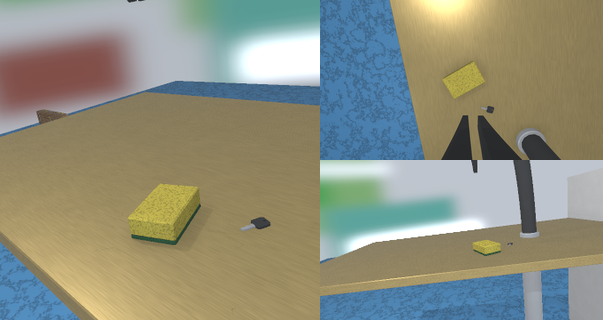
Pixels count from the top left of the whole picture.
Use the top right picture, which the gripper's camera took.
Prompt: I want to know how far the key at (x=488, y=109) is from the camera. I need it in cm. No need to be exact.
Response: 46 cm

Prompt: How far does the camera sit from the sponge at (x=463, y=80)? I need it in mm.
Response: 409 mm

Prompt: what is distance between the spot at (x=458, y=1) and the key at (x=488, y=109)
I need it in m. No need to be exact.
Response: 0.34 m

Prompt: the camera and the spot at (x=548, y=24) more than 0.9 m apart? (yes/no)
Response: No

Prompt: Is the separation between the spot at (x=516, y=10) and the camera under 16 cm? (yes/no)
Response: No

